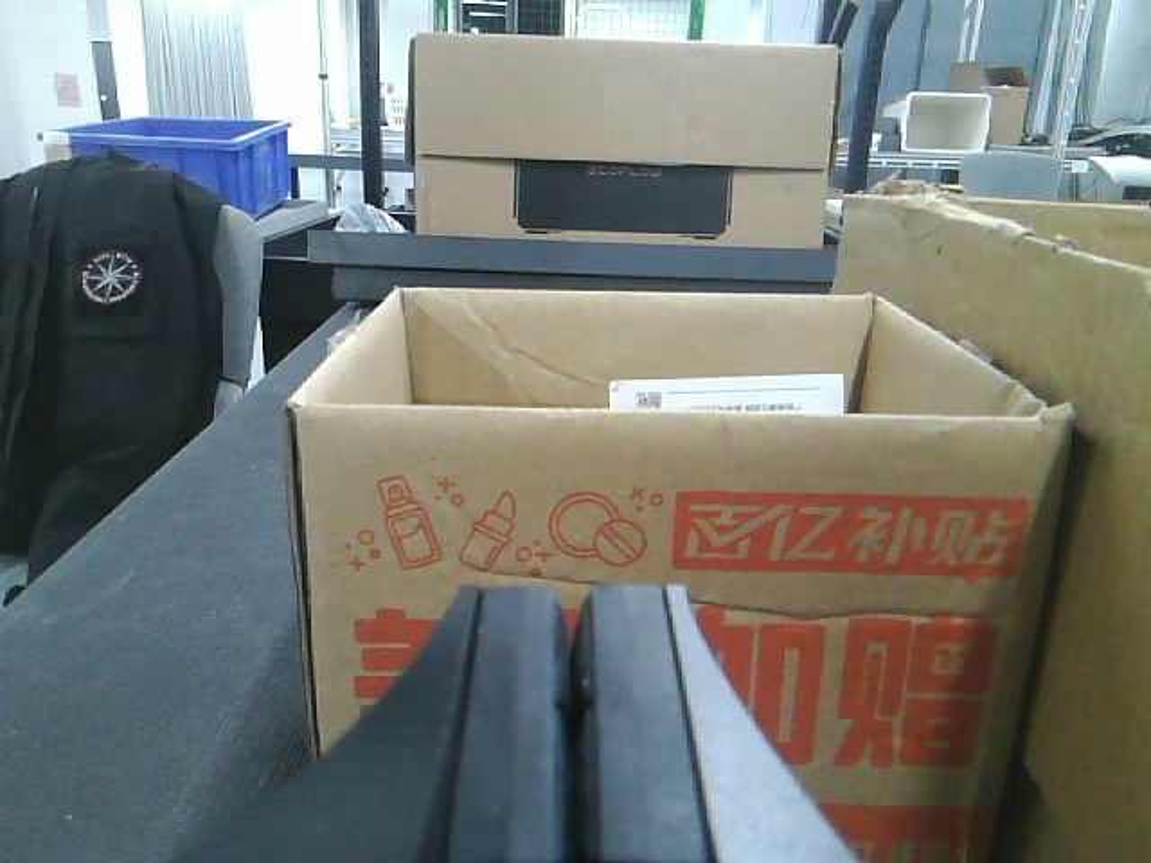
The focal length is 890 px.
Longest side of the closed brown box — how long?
Approximately 46.0cm.
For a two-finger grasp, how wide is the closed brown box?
Approximately 20.6cm.
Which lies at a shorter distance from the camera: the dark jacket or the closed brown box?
The closed brown box.
